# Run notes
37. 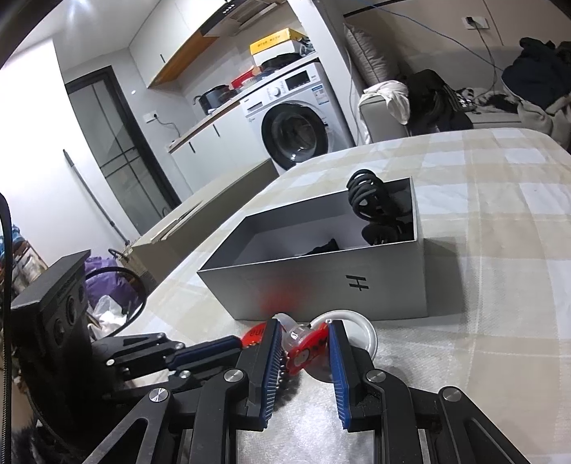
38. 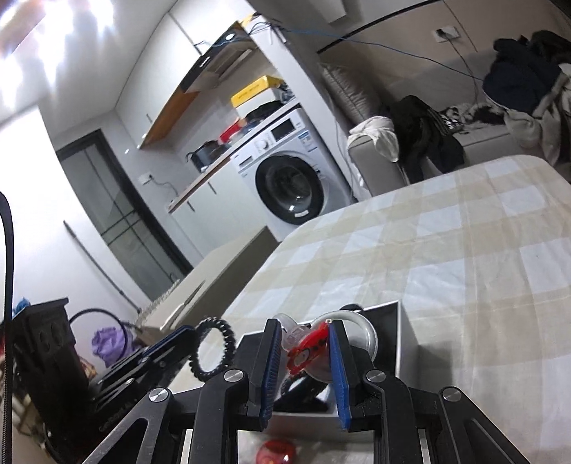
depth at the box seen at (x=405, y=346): 15 cm
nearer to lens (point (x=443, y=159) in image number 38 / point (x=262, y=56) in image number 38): point (x=443, y=159) in image number 38
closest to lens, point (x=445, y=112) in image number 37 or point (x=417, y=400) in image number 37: point (x=417, y=400) in image number 37
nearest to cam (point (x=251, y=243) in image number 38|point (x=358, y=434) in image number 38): point (x=358, y=434) in image number 38
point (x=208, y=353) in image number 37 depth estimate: 16 cm
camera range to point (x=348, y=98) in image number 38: 122 cm
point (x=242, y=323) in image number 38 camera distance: 44 cm
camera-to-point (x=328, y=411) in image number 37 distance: 12 cm
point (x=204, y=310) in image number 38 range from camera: 56 cm
